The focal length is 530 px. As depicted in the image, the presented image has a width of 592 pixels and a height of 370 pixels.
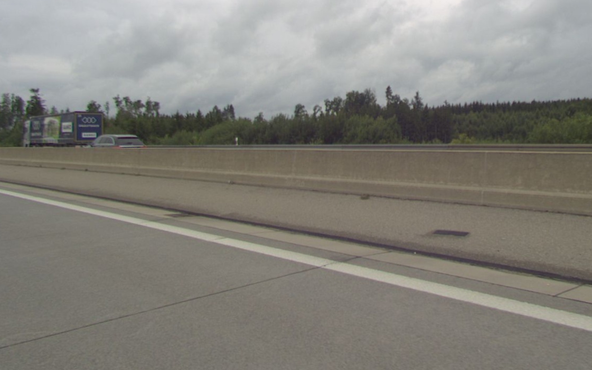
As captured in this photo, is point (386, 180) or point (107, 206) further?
point (107, 206)

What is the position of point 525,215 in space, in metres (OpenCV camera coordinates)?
(3.41, 0.47, 7.53)

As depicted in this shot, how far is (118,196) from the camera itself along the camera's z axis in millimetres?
14915

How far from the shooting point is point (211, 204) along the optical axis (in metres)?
11.9

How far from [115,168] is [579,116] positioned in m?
44.0

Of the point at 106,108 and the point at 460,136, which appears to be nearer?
the point at 460,136

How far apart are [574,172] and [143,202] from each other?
9715 mm

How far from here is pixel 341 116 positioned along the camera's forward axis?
7126 cm

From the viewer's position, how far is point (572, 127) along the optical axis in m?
44.6

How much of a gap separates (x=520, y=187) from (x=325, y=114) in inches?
2573

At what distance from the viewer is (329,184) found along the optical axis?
441 inches

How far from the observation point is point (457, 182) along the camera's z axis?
8848 mm

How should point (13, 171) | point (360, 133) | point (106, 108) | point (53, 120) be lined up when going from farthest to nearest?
point (360, 133), point (53, 120), point (106, 108), point (13, 171)

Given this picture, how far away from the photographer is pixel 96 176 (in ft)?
65.4

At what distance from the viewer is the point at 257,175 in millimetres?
13289

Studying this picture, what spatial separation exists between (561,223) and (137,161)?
48.3ft

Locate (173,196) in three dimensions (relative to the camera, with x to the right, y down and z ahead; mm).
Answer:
(-2977, 240, 13711)

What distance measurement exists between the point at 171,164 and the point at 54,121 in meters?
45.4

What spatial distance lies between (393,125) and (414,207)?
56630mm

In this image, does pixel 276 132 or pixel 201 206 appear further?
pixel 276 132

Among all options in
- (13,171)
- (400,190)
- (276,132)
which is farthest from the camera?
(276,132)

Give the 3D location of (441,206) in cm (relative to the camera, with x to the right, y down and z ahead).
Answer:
(246, 37, 875)

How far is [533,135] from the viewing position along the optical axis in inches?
1859
